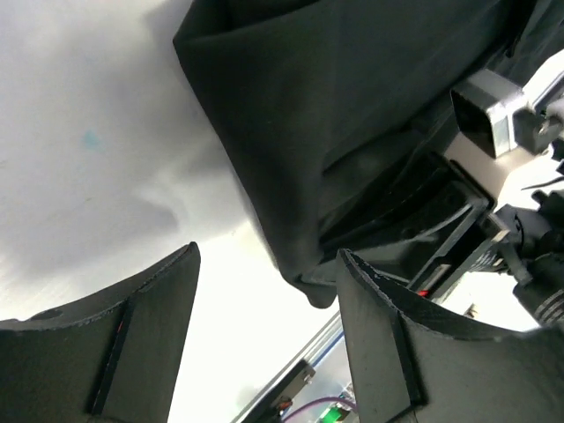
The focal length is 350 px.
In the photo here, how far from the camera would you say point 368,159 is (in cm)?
21.7

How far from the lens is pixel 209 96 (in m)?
0.120

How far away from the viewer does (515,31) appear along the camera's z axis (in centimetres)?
27.2

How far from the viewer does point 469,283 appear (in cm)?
109.7

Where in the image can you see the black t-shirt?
(335, 115)

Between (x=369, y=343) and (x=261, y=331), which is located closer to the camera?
(x=369, y=343)

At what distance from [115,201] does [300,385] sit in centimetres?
40.0

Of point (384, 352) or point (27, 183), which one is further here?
point (27, 183)

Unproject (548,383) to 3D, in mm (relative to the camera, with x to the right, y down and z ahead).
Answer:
(28, 18, 36)

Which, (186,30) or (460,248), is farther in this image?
(460,248)

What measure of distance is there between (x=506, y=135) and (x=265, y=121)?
0.149m

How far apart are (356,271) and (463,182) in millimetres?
146

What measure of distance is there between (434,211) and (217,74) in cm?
16.5

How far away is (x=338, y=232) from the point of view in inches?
9.60

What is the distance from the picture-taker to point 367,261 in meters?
0.244

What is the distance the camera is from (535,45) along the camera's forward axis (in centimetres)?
31.1

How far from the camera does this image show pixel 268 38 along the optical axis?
0.104 meters

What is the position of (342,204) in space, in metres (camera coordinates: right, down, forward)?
(0.040, -0.006, 0.222)
